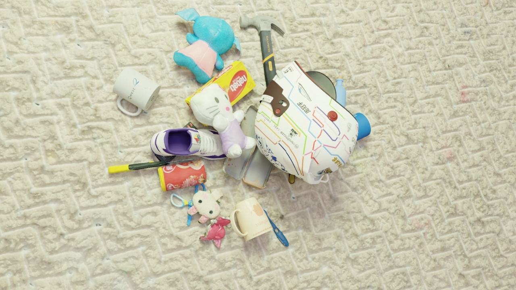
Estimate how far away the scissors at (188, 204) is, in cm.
103.3
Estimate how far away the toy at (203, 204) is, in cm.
102.0
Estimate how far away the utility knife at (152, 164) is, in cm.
100.5
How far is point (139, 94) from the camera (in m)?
0.979
